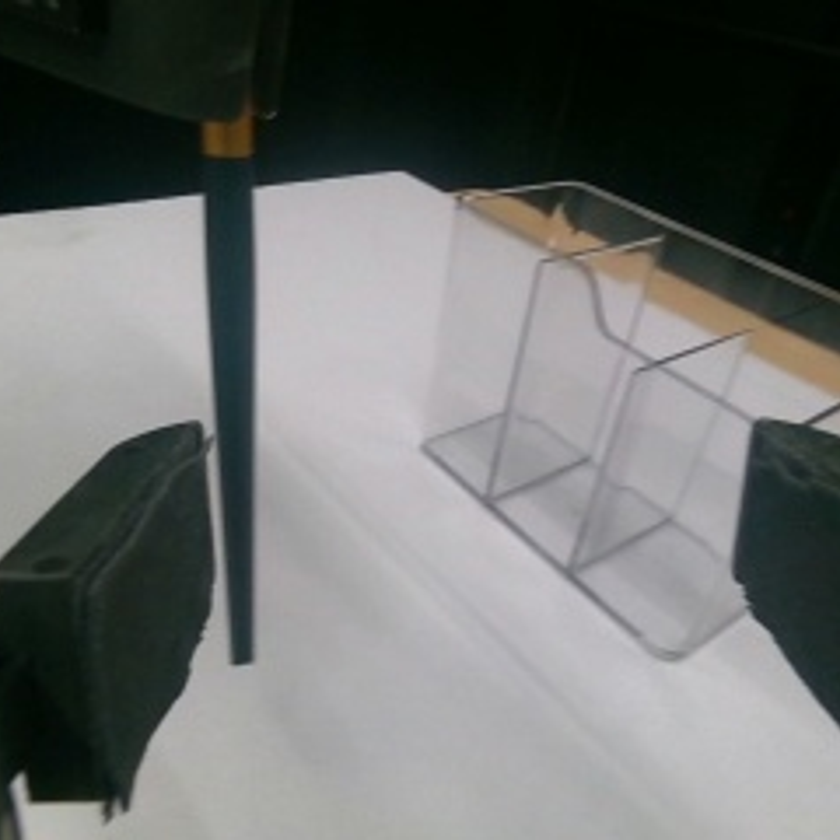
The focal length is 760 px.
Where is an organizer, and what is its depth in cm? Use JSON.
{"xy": [607, 411], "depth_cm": 21.8}
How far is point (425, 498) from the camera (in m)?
0.280
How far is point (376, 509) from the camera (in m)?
0.272
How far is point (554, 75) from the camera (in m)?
1.396
